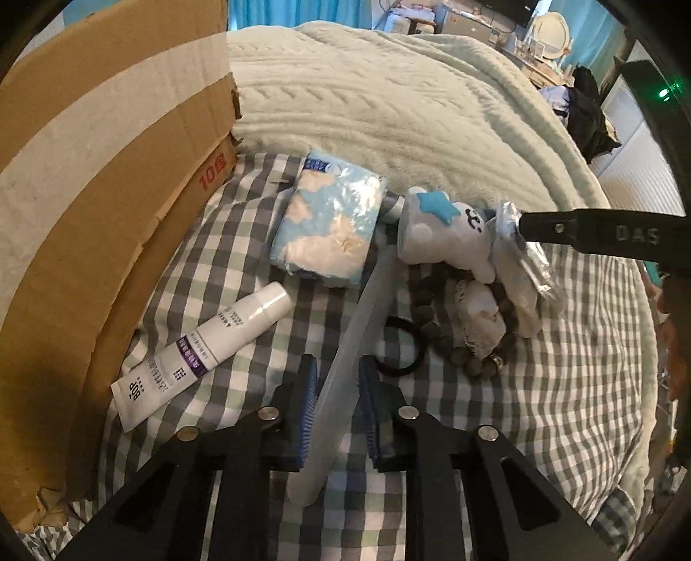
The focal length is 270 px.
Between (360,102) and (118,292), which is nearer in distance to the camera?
(118,292)

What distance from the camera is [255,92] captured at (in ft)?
0.57

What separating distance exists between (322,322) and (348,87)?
0.668ft

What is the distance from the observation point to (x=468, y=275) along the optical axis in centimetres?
15.9

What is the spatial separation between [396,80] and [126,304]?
37.0 centimetres

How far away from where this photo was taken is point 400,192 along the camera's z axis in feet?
0.57

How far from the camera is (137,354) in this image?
117 mm

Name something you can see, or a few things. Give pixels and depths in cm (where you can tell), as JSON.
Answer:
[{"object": "white tube", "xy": [207, 350], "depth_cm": 11.6}, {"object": "blister pack", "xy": [527, 255], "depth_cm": 13.5}, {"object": "black hair tie", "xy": [399, 345]}, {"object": "bead bracelet", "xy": [458, 358]}, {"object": "blue tissue pack", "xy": [332, 229], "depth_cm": 14.2}, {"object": "checked cloth", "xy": [561, 389]}]

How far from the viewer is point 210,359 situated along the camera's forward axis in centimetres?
11.5

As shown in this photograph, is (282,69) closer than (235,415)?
No

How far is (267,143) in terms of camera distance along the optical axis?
0.17 meters

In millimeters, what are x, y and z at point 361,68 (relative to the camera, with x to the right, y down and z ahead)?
(33, -308, 263)

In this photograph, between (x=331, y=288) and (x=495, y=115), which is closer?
(x=331, y=288)

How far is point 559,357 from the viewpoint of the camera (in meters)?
0.15

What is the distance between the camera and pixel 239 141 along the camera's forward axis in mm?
164

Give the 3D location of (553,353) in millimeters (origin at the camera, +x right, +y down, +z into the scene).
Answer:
(169, 46, 152)

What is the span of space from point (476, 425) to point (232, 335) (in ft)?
0.48
